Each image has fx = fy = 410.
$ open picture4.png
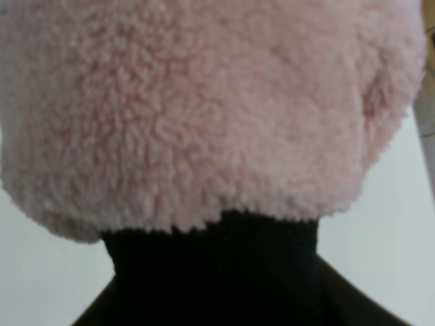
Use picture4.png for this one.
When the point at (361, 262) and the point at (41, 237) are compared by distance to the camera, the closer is the point at (41, 237).
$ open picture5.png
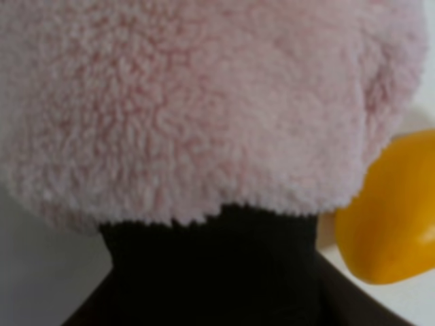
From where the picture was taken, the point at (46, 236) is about 4.4 inches away.
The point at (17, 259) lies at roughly 4.2 inches from the camera.
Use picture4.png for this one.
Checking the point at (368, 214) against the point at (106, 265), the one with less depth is the point at (106, 265).
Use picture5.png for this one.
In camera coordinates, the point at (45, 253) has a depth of 4.4 inches.
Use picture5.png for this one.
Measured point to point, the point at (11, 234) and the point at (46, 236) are 0.3 inches apart.
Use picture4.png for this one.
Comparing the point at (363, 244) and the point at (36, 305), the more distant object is the point at (363, 244).
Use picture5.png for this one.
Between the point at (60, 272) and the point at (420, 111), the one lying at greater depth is the point at (420, 111).
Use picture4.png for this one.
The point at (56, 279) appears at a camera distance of 11.3 inches.
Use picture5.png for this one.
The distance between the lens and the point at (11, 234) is 4.2 inches.
